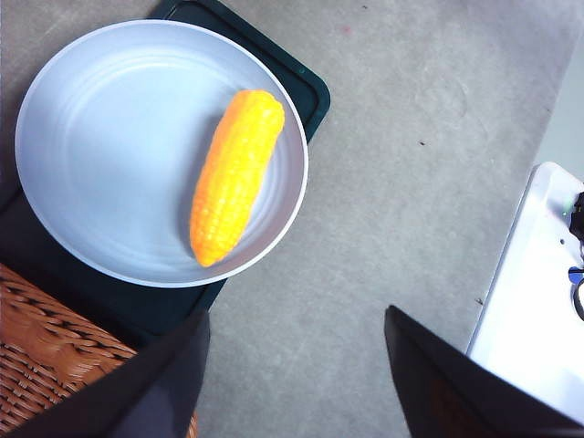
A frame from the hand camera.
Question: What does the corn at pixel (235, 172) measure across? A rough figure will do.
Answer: A gripper closing on the corn at pixel (235, 172) needs an opening of about 4 cm.

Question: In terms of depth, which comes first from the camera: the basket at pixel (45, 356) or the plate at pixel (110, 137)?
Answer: Between the basket at pixel (45, 356) and the plate at pixel (110, 137), the one closer to the camera is the basket.

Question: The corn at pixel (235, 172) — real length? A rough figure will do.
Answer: The longest visible dimension of the corn at pixel (235, 172) is 14 cm.

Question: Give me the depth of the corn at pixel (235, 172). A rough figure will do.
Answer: From the viewpoint of this photo, the corn at pixel (235, 172) is 30 cm away.

